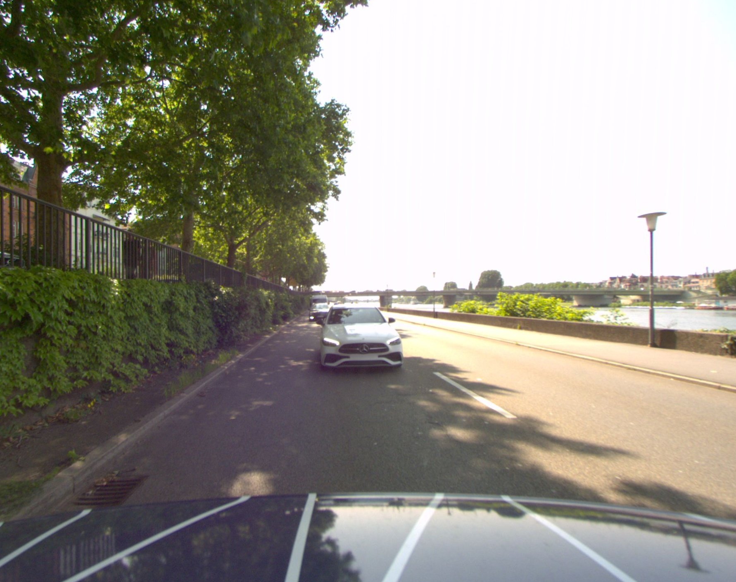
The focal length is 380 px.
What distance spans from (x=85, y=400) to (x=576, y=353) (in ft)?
40.8

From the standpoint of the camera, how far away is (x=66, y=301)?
4.36m

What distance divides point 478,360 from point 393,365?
309 cm

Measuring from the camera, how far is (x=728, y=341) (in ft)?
34.3

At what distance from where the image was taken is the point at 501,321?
70.9 ft

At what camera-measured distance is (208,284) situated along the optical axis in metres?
11.6

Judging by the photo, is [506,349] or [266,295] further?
[266,295]

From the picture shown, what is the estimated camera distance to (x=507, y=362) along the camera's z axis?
10.5 meters

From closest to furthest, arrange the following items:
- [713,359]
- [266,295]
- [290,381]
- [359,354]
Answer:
[290,381]
[359,354]
[713,359]
[266,295]

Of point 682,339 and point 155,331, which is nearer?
point 155,331

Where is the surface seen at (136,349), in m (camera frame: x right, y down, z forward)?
(-4.10, 1.02, 6.05)

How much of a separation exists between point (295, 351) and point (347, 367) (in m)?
4.45

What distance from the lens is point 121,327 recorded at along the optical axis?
562 centimetres

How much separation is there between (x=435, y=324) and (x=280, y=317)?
9987 mm

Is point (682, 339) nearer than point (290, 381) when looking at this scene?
No

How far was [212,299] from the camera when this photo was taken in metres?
10.6

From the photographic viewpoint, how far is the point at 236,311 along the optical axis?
478 inches

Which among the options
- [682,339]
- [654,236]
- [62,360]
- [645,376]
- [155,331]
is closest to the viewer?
[62,360]

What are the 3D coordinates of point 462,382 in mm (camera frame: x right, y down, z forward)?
(1777, 1807, 7712)

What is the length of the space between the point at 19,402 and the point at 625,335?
15.4m

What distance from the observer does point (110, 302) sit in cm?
533

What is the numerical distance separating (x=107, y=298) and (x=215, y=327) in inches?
230

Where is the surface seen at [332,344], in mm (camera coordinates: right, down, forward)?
(-878, 1211, 8403)
